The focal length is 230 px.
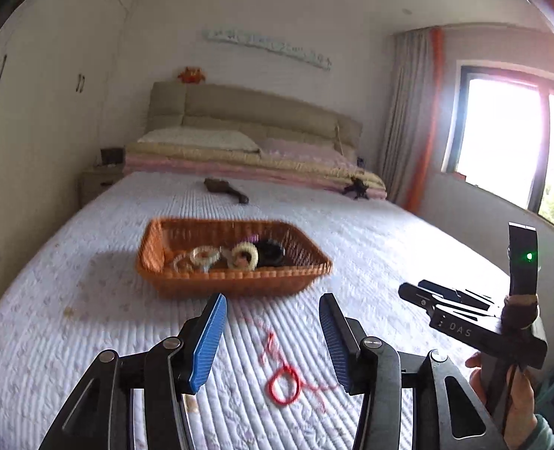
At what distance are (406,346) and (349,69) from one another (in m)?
2.40

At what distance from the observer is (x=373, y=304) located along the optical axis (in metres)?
0.37

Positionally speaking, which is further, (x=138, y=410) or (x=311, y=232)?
(x=311, y=232)

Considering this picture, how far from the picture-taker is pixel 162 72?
1.42 metres

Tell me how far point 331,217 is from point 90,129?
1.88 m

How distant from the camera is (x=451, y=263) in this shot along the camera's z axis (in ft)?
2.16

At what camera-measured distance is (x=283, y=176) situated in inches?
51.46

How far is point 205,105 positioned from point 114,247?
1.51 metres

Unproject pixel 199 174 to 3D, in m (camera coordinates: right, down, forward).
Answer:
(-0.400, -0.264, 1.130)

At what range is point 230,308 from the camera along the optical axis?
0.988 feet

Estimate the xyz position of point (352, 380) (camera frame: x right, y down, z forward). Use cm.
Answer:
(2.5, 5.1, 6.1)

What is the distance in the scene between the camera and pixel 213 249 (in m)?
0.37

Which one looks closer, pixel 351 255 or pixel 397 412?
pixel 397 412

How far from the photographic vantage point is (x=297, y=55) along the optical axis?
1628mm

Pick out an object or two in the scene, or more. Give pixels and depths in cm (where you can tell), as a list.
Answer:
- black hair band (270,251)
- dark brown hairbrush (225,189): 87.3 cm
- orange woven wicker basket (190,277): 25.2 cm
- cream spiral hair tie (245,256)
- pale beaded bracelet (204,257)

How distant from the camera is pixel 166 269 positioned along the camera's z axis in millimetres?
332

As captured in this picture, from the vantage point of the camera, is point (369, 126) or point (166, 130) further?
point (369, 126)

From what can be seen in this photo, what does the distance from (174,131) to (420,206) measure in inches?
81.95
